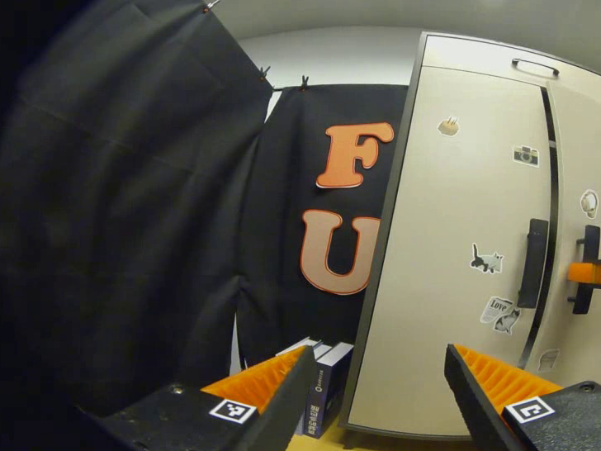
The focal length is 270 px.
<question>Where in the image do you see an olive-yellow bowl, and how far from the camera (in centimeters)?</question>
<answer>I can't answer that: there isn't an olive-yellow bowl in the photo.</answer>
<question>From the camera's point of view, is the small handle located at (535, 67) or the spot at (226, 79) farther away?</question>
<answer>the spot at (226, 79)</answer>
<question>What's the depth to the beige shoe cabinet located at (458, 249)?</question>
<answer>about 32.7 centimeters</answer>
<question>Check: the spot at (299, 85) nearer than 50 centimeters to camera? (yes/no)</question>
<answer>no</answer>
<question>Between the spot at (576, 286) and the spot at (366, 405), how far is it?</question>
<answer>about 41.0 centimeters</answer>
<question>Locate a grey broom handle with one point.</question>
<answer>I don't see the grey broom handle anywhere in the frame.</answer>
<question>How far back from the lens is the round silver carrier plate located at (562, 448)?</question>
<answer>No round silver carrier plate in view, so I can't say.</answer>
